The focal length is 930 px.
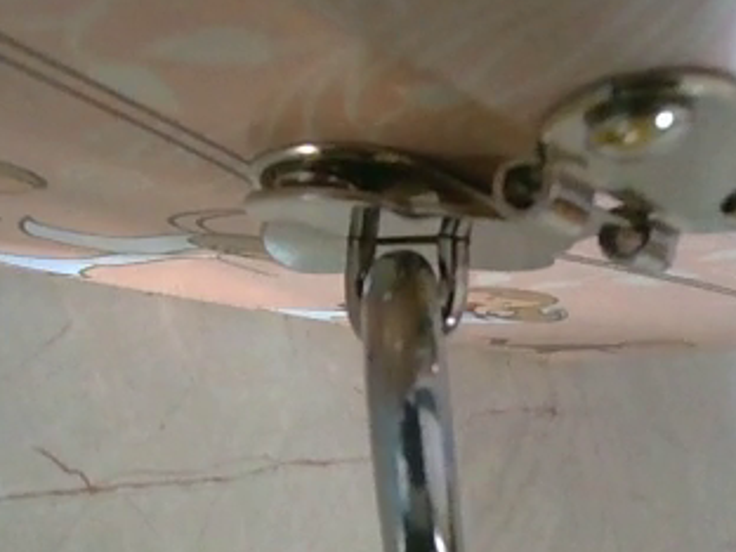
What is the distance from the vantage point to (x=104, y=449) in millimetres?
104

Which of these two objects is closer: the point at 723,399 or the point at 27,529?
the point at 27,529

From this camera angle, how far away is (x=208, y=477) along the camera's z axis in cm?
11.4

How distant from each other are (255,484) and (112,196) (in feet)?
0.197

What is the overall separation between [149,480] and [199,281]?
0.025 metres

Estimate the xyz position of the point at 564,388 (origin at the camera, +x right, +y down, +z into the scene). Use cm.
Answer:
(3.8, 2.2, 17.6)

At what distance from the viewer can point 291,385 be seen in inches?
4.93

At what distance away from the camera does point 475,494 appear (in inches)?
5.98

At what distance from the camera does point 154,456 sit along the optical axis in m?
0.109

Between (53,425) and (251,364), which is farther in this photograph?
(251,364)

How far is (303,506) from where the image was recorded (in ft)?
0.406

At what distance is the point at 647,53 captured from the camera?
0.042m

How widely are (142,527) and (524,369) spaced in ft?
0.270

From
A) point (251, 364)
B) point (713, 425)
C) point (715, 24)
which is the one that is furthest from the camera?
point (713, 425)

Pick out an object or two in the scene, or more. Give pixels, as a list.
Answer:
- padlock [425, 529]

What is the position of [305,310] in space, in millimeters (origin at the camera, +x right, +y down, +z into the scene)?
(-8, 5, 122)

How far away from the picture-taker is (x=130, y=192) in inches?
2.61

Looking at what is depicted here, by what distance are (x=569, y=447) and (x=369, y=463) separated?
0.057 meters
